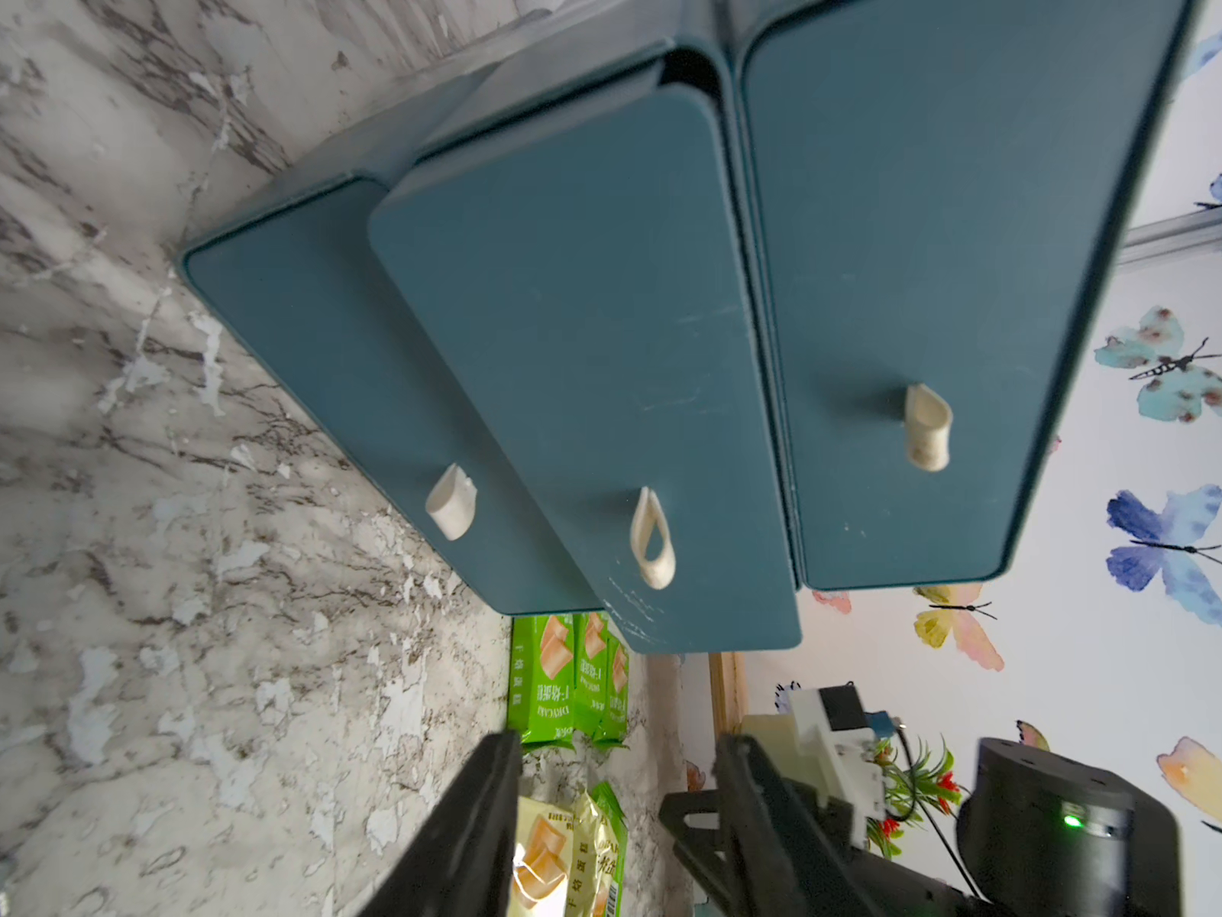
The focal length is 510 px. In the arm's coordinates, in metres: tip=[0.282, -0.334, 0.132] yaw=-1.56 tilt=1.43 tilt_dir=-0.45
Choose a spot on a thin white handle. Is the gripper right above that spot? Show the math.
Thin white handle: at (658, 571)
Going straight down, the gripper lands at: (164, 781)
Offset right in the image: about 0.028 m
Offset up in the image: about 0.047 m
Image right, in the arm's axes = (cos(yaw), sin(yaw)) = (cos(-1.56), sin(-1.56)) = (0.011, -1.000)
Image up, in the arm's axes = (-sin(yaw), cos(yaw)) = (1.000, 0.011)
Move = offset right * image right + offset up * image up = 0.028 * (0.011, -1.000) + 0.047 * (1.000, 0.011) = (0.047, -0.027) m
Goal = tip + move = (0.282, -0.334) + (0.047, -0.027) = (0.329, -0.361) m
Length of the move = sqrt(0.047^2 + (-0.027)^2) = 0.054 m
Lined up (within 0.02 m)? 0.054 >= 0.02, so no
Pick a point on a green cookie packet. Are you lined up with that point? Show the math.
Green cookie packet: at (541, 673)
Going straight down, the gripper lands at: (164, 781)
Offset right in the image: about 0.158 m
Offset up in the image: about 0.062 m
Image right, in the arm's axes = (cos(yaw), sin(yaw)) = (cos(-1.56), sin(-1.56)) = (0.011, -1.000)
Image up, in the arm's axes = (-sin(yaw), cos(yaw)) = (1.000, 0.011)
Move = offset right * image right + offset up * image up = 0.158 * (0.011, -1.000) + 0.062 * (1.000, 0.011) = (0.064, -0.157) m
Goal = tip + move = (0.282, -0.334) + (0.064, -0.157) = (0.346, -0.491) m
Length of the move = sqrt(0.064^2 + (-0.157)^2) = 0.170 m
Lined up (within 0.02 m)? 0.170 >= 0.02, so no
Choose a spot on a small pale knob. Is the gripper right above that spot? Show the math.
Small pale knob: at (454, 494)
Going straight down, the gripper lands at: (164, 781)
Offset right in the image: about 0.021 m
Offset up in the image: about 0.080 m
Image right, in the arm's axes = (cos(yaw), sin(yaw)) = (cos(-1.56), sin(-1.56)) = (0.011, -1.000)
Image up, in the arm's axes = (-sin(yaw), cos(yaw)) = (1.000, 0.011)
Move = offset right * image right + offset up * image up = 0.021 * (0.011, -1.000) + 0.080 * (1.000, 0.011) = (0.080, -0.020) m
Goal = tip + move = (0.282, -0.334) + (0.080, -0.020) = (0.362, -0.354) m
Length of the move = sqrt(0.080^2 + (-0.020)^2) = 0.082 m
Lined up (within 0.02 m)? 0.082 >= 0.02, so no
